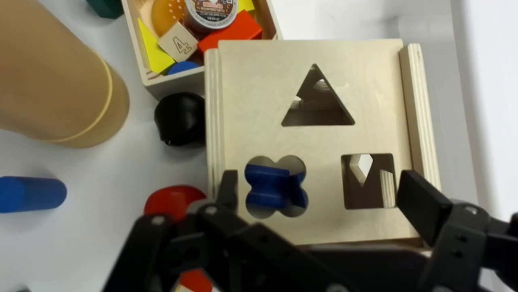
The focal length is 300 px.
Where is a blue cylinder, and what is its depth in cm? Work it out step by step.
Location: (32, 194)
Edges: (33, 177), (33, 210)
Apparent size = 210 - 177 = 33 px
Physical size ≈ 2.8 cm
Distance from the camera = focal length · physical size / apparent size = 300 · 2.8 / 33 = 25.5 cm
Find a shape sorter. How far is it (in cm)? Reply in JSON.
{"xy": [255, 101], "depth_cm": 18.2}
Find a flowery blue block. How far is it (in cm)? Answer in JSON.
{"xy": [267, 186], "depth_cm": 18.1}
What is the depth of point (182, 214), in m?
0.27
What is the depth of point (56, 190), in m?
0.28
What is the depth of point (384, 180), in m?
0.19
